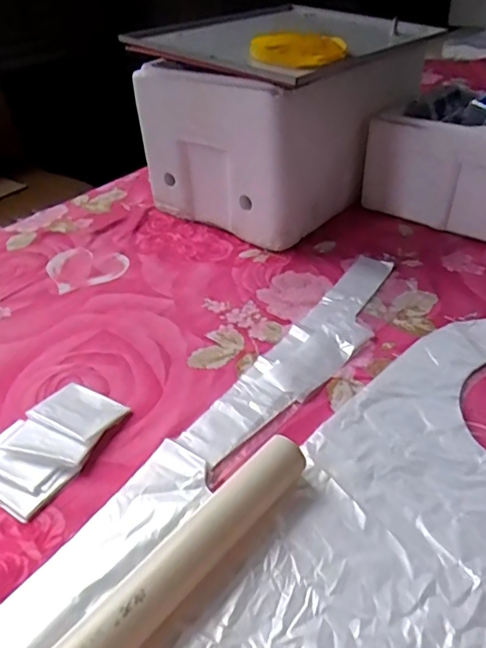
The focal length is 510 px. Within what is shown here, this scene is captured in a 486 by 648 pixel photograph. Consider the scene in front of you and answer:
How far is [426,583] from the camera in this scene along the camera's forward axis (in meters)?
0.377

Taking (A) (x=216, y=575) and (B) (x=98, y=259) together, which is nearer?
(A) (x=216, y=575)

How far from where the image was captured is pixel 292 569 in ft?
1.279

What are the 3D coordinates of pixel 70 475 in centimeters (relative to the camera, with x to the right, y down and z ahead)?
(-15.7, 13.7, 46.0)

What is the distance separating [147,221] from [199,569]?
0.613 m

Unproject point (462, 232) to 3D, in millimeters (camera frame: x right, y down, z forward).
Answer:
(334, -140, 769)

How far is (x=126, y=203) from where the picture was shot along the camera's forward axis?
0.902 meters

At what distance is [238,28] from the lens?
0.751m

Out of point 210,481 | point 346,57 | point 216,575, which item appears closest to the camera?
point 216,575

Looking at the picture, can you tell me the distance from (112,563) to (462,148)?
670 millimetres

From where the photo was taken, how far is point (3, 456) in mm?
466

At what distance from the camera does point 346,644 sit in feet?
1.136

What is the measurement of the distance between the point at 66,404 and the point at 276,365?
223 millimetres

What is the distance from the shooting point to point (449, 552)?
394mm

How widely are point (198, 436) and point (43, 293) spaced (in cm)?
34.4

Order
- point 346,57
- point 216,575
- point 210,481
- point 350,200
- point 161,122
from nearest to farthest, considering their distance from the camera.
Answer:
point 216,575 → point 210,481 → point 346,57 → point 161,122 → point 350,200

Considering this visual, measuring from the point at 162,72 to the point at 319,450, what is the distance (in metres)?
0.545

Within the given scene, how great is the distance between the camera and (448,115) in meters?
0.821

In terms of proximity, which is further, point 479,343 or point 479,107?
point 479,107

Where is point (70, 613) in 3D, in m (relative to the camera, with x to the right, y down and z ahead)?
(-0.124, 0.207, 0.363)

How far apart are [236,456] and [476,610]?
0.222 metres

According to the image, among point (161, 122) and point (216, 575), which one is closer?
point (216, 575)

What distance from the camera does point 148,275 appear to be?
0.722 meters
